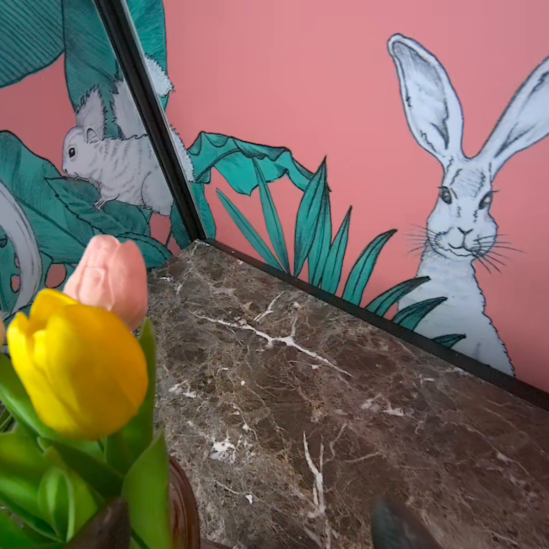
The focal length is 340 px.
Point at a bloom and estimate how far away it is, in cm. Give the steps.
Pixel: (106, 282)
Opposite edges: (81, 258), (147, 293)
Size in the image = sqrt((147 - 81)**2 + (293 - 258)**2) = 75 px
True size ~ 3.4 cm
Distance from the camera = focal length * true size / size in the image = 340 * 3.4 / 75 = 15.4 cm
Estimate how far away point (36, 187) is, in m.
0.565
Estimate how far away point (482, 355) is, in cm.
40.3
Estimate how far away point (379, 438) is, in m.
0.355
